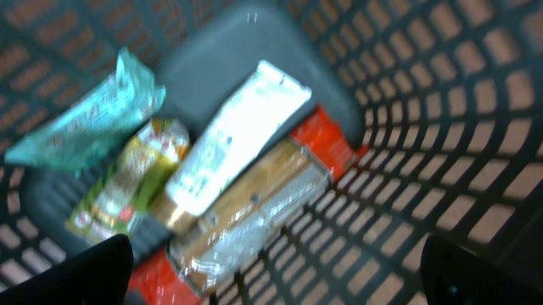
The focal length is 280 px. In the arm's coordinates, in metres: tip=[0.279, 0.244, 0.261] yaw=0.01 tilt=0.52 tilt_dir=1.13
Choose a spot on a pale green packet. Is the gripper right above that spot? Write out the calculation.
Pale green packet: pixel (74, 141)
Going straight down, the gripper lands at: (225, 186)
Offset right in the picture ~ -0.136 m
Offset up in the picture ~ 0.044 m
Picture right, in the arm's axes = (cos(yaw), sin(yaw)) = (cos(0.01), sin(0.01)) = (1.000, 0.010)
Picture up, in the arm's axes = (-sin(yaw), cos(yaw)) = (-0.010, 1.000)
Move = offset right * picture right + offset up * picture up = -0.136 * (1.000, 0.010) + 0.044 * (-0.010, 1.000) = (-0.136, 0.043) m
Target = tip + move = (0.279, 0.244) + (-0.136, 0.043) = (0.143, 0.287) m
Distance to move = sqrt((-0.136)**2 + 0.043**2) = 0.143 m
Lined up (within 0.02 m)? 0.143 >= 0.02, so no
